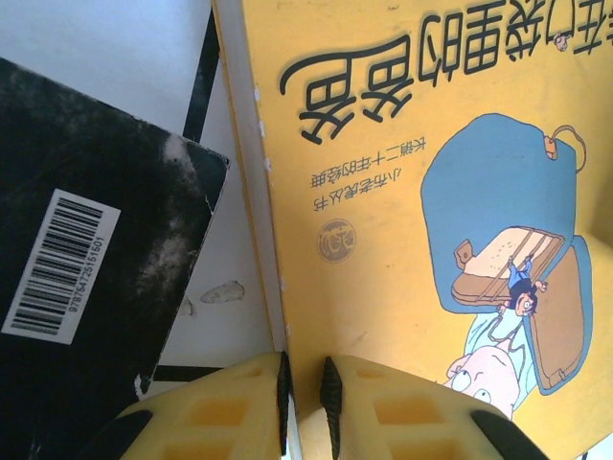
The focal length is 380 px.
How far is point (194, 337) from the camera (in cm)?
9.0
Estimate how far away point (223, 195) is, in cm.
8.8
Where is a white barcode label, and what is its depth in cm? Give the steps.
Pixel: (85, 287)
Opposite edges: (35, 338), (88, 200)
Size in pixels = √((88 − 35)² + (338 − 200)²) = 148 px
Real size ≈ 2.5 cm
Distance = focal length × real size / size in pixels = 380 × 2.5 / 148 = 6.4 cm
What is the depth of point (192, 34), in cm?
8.0
